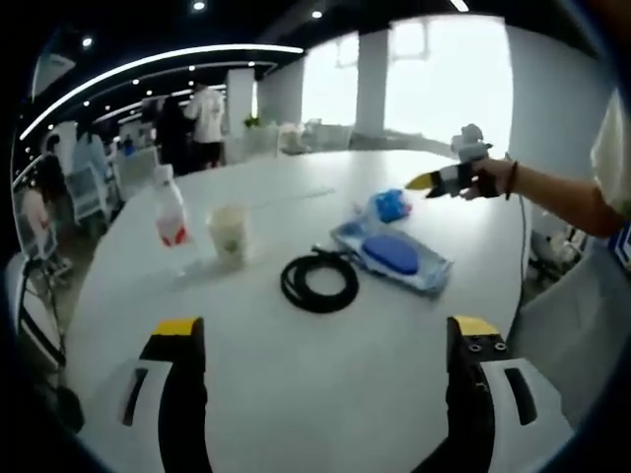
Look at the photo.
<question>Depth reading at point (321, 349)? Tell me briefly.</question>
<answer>Looks like 20.2 cm.</answer>
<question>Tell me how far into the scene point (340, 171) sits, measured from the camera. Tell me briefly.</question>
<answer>I'd say 83.3 cm.</answer>
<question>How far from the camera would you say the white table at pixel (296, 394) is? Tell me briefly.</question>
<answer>15.3 cm from the camera.</answer>
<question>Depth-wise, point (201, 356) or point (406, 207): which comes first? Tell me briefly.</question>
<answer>It's point (201, 356).</answer>
